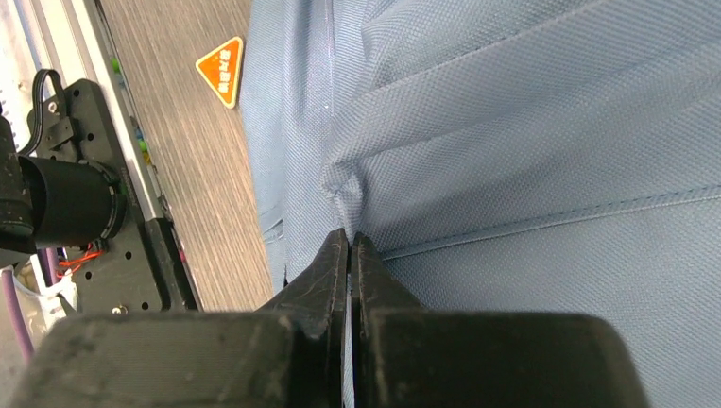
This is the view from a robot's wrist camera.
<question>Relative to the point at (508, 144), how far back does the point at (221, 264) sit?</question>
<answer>15.4 cm</answer>
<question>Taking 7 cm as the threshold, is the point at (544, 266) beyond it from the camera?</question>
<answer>Yes</answer>
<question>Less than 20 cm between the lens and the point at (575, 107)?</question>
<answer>Yes</answer>
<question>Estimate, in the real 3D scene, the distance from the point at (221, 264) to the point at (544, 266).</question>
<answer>22.4 cm</answer>
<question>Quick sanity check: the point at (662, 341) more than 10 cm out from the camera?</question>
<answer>Yes</answer>
